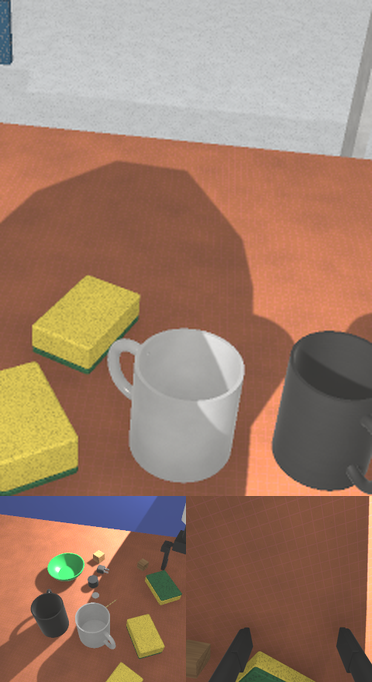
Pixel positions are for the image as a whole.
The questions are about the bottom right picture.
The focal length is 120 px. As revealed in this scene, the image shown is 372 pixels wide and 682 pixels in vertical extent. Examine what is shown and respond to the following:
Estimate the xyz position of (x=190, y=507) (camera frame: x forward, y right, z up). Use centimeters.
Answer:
(10.3, -6.4, 5.9)

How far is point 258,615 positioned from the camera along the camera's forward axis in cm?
13.3

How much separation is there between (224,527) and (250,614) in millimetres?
80

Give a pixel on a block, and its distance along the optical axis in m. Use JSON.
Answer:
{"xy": [189, 659], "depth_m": 0.131}

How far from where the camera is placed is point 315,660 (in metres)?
0.151

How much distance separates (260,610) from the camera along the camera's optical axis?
0.428 ft

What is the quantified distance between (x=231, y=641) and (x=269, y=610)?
0.063 m

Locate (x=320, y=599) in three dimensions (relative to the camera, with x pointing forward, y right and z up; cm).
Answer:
(12.0, 4.1, -1.0)

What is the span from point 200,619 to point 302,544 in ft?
0.426

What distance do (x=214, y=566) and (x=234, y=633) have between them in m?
0.076

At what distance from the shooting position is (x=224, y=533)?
10.7cm

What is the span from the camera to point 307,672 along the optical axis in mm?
161

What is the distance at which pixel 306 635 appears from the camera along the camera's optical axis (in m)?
0.138

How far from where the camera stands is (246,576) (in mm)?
119

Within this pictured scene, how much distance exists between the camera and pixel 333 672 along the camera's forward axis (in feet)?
0.516
